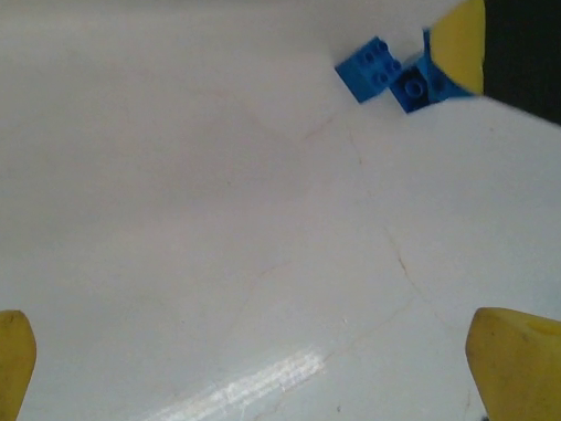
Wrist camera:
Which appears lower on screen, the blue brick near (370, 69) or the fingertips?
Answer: the fingertips
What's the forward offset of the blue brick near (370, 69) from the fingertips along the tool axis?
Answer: 0.219 m
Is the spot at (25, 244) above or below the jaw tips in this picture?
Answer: above
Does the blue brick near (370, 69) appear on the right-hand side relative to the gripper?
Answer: yes
